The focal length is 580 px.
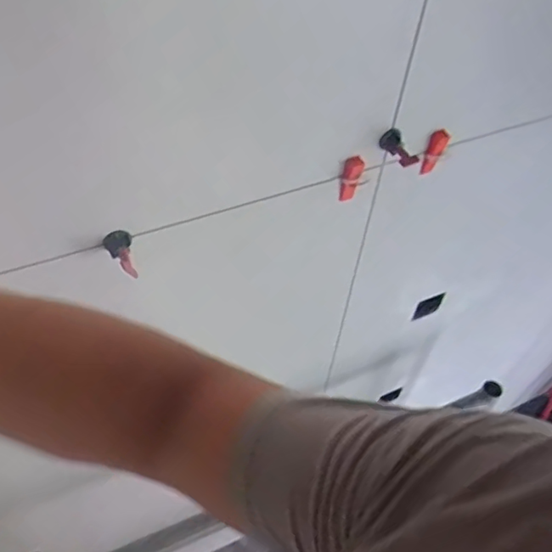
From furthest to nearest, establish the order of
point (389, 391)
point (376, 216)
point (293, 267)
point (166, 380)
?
1. point (389, 391)
2. point (293, 267)
3. point (376, 216)
4. point (166, 380)

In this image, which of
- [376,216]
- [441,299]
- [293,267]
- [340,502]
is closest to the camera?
[340,502]

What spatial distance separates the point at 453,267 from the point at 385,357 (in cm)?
32.0

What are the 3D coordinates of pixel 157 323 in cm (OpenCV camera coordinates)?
(-25.8, 10.4, 127.2)

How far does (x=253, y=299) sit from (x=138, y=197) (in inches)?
12.46

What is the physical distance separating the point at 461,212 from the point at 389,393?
0.638 m

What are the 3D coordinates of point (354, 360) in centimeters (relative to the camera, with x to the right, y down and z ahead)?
(19.0, 20.4, 141.2)

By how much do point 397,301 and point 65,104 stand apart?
2.592 feet

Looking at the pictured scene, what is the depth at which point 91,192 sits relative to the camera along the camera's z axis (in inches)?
48.19

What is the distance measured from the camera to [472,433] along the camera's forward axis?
0.275 metres

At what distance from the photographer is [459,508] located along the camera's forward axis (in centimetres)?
24.4

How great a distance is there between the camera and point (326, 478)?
296 millimetres

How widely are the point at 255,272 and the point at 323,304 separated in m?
0.155

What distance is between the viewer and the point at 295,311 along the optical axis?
1.216 m

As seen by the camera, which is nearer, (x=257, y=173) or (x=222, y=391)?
(x=222, y=391)

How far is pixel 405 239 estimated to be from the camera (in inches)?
42.64

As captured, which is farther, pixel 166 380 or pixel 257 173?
pixel 257 173

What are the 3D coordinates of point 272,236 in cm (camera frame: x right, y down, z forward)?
(-0.7, -7.2, 107.3)

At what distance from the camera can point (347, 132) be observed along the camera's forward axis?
79.1 centimetres

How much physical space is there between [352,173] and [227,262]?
469mm

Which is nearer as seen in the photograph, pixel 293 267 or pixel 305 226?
pixel 305 226

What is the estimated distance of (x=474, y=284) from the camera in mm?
1373

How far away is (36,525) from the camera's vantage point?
1313 mm
